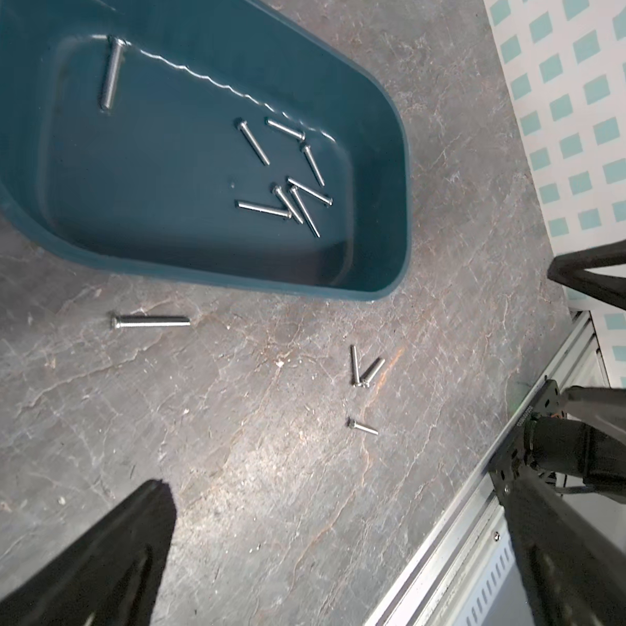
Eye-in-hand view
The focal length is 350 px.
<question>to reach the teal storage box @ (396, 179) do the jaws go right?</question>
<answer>yes</answer>
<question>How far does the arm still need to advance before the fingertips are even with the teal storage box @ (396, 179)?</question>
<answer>23.3 cm</answer>
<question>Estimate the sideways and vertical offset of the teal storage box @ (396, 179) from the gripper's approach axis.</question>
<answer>5.0 cm right, 4.4 cm up</answer>
